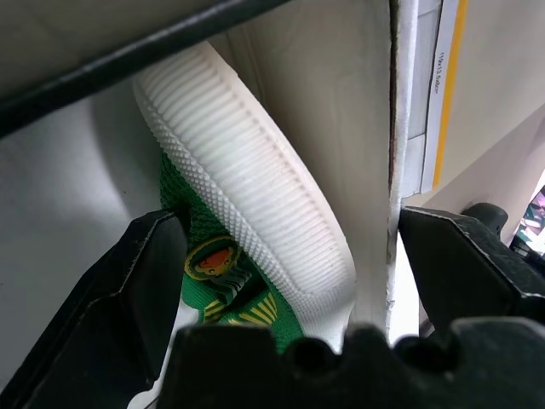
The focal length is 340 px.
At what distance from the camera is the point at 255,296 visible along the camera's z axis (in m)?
0.142

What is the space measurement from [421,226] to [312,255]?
0.090ft

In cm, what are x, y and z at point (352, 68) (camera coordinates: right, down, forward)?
(1.8, -2.8, 7.0)

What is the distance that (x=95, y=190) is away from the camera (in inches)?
3.86

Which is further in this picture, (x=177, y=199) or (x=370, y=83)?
(x=177, y=199)

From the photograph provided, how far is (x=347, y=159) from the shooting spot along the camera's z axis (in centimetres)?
8.8

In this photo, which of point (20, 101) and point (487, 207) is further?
point (487, 207)

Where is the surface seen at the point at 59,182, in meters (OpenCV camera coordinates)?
(-0.057, -0.006, 0.091)

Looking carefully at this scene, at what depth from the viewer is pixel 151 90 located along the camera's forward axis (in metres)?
0.065

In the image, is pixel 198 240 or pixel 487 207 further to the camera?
pixel 487 207

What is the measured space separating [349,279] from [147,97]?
0.062 meters

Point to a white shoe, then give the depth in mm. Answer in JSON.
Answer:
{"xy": [255, 196], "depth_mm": 72}

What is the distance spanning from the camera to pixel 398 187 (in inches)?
3.22

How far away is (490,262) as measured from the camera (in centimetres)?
6.2

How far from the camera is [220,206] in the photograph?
0.245ft

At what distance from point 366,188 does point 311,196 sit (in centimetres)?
2.2

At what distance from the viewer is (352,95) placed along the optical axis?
7.4cm

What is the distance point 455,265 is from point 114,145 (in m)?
0.093
